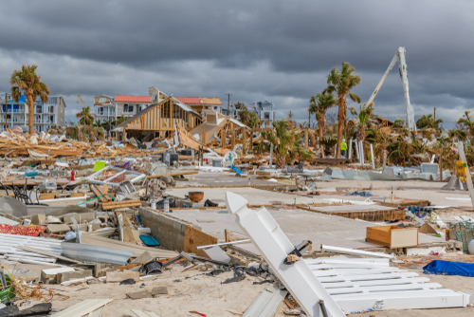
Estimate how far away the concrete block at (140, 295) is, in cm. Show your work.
Edge pixels: (126, 296), (150, 293)
Physical size ~ 31.1 cm
Size in pixels = sqrt((150 - 126)**2 + (296 - 293)**2) = 24 px
Focal length ~ 440 px
Distance from the camera = focal length * physical size / size in pixels = 440 * 31.1 / 24 = 570.2 cm
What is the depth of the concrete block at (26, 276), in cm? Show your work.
Edge pixels: (14, 276), (39, 275)
Physical size ~ 39.0 cm
Size in pixels = sqrt((39 - 14)**2 + (276 - 275)**2) = 25 px
Distance from the camera = focal length * physical size / size in pixels = 440 * 39.0 / 25 = 686.4 cm
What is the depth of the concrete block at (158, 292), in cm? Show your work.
Edge pixels: (150, 292), (167, 289)
Physical size ~ 22.2 cm
Size in pixels = sqrt((167 - 150)**2 + (292 - 289)**2) = 17 px
Distance from the camera = focal length * physical size / size in pixels = 440 * 22.2 / 17 = 574.6 cm
